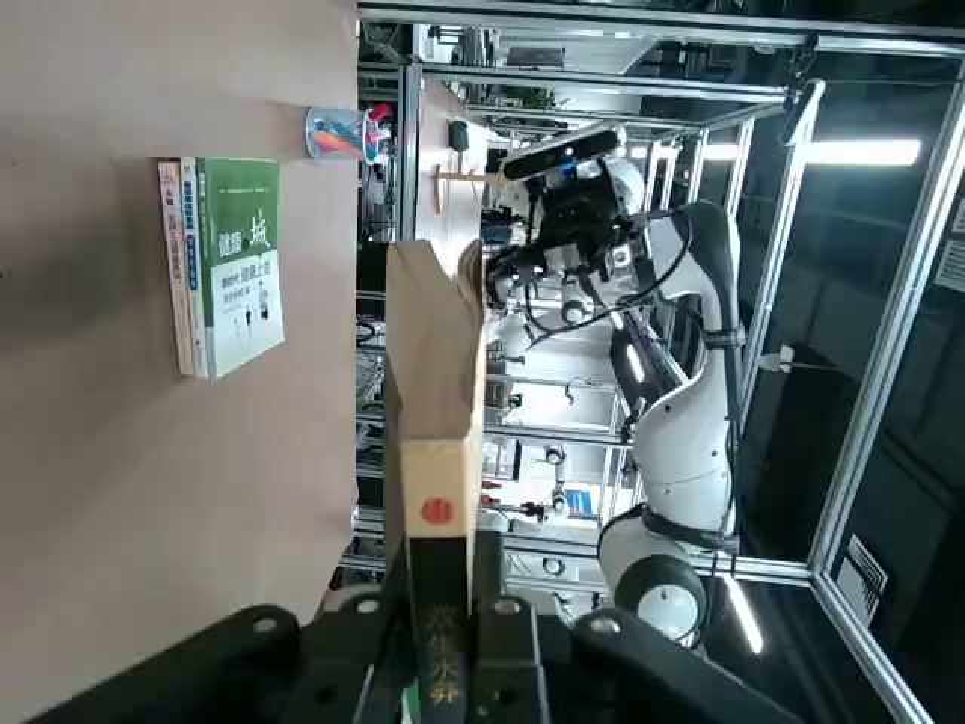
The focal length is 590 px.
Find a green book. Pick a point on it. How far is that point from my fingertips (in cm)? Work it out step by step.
Where the fingertips would meet: pixel (454, 560), depth ≈ 15.6 cm
Green book: pixel (235, 187), depth ≈ 64.6 cm
Ahead = object depth - fingertip depth = 64.6 - 15.6 = 49.0 cm
Right of the fingertips ≈ -26.8 cm
Down from the fingertips ≈ -25.3 cm
Total distance = √(ahead² + right² + down²) = √(49.0² + (-26.8)² + (-25.3)²) = 61.3 cm
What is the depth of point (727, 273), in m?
0.602
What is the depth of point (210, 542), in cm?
75.8
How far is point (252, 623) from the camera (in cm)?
10.3
